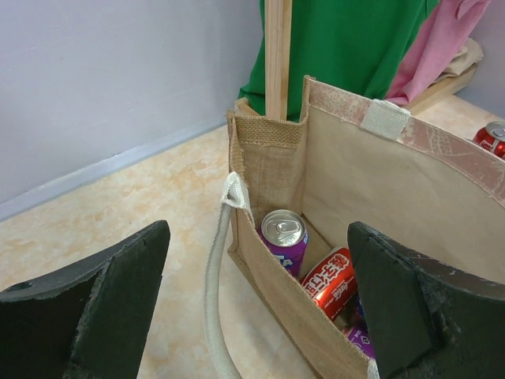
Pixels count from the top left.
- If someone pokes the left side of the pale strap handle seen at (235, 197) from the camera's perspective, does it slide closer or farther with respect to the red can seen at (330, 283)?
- Closer.
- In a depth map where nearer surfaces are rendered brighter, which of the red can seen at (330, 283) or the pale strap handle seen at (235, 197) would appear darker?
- The red can.
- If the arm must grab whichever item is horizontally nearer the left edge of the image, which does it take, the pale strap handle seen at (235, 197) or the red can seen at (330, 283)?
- The pale strap handle.
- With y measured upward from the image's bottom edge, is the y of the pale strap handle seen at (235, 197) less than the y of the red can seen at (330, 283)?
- No.
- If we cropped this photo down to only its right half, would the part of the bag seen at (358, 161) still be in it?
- Yes.
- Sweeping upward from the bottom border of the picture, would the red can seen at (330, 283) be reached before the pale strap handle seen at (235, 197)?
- Yes.
